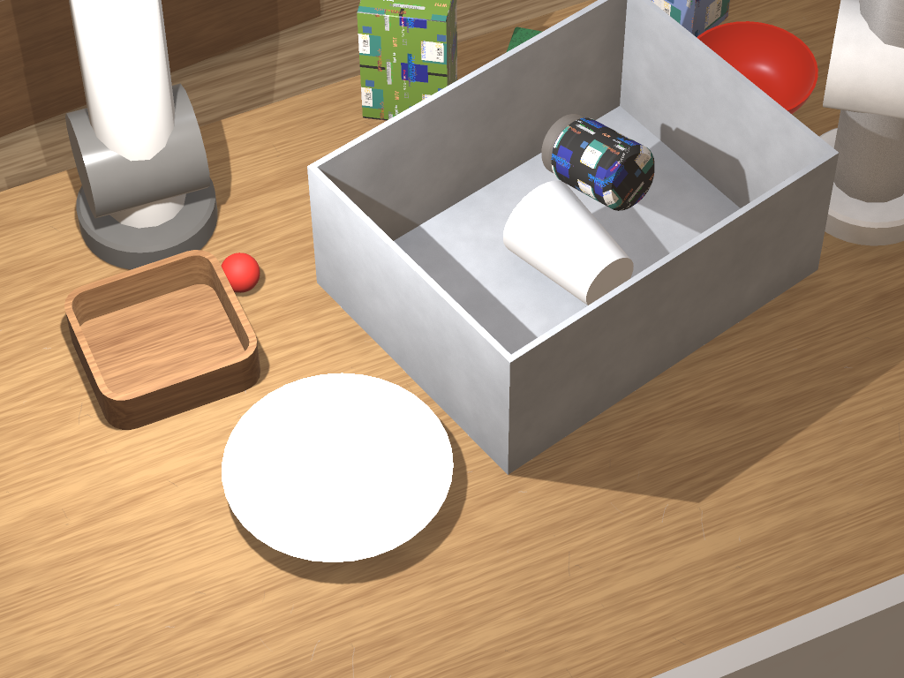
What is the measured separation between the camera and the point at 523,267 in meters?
2.301

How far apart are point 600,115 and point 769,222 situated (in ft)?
1.061

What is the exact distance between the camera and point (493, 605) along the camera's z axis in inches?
81.02

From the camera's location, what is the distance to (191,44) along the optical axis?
3398mm

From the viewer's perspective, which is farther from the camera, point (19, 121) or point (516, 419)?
point (19, 121)

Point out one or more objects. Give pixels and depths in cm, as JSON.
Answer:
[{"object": "tray", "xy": [162, 339], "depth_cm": 224.6}, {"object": "jar", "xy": [598, 161], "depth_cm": 220.4}]

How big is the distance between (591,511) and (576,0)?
156.6 centimetres

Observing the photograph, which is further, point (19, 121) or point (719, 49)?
point (19, 121)

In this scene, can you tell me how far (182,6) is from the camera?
3287mm

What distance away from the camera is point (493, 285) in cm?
228.6

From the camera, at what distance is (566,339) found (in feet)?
6.735

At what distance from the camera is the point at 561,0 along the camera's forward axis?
11.582 ft

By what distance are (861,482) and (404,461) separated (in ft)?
1.392

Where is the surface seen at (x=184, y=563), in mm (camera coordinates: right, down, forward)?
(-242, 204, 2088)

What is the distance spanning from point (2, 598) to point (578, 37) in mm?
791

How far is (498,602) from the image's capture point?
2059 millimetres

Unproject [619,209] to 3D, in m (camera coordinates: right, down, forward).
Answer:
(0.162, -0.125, 2.227)

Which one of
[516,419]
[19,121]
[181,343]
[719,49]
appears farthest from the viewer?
[19,121]
